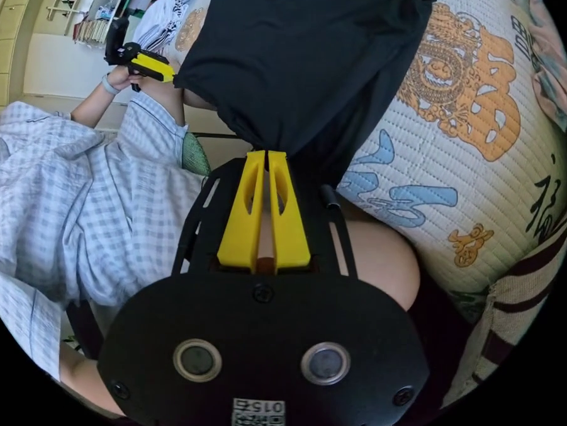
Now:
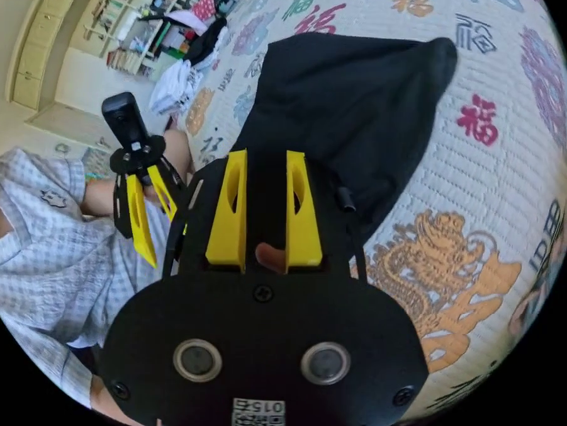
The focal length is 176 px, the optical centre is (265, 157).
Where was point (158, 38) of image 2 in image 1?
[125, 1]
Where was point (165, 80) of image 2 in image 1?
[150, 15]
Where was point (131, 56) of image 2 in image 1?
[98, 24]
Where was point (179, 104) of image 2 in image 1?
[166, 33]
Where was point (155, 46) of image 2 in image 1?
[121, 11]
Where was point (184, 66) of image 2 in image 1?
out of view
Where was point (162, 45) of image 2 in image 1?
[129, 9]
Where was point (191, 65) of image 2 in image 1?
out of view
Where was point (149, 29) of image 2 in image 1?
out of view
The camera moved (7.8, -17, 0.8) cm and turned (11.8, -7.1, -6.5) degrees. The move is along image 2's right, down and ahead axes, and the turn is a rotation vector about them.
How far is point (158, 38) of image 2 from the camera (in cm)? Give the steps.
Match in image 1: (125, 1)
Lens distortion: too large to triangulate
Estimated depth ≈ 157.6 cm
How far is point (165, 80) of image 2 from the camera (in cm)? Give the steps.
Match in image 1: (150, 15)
Lens distortion: too large to triangulate
Estimated depth ≈ 59.6 cm
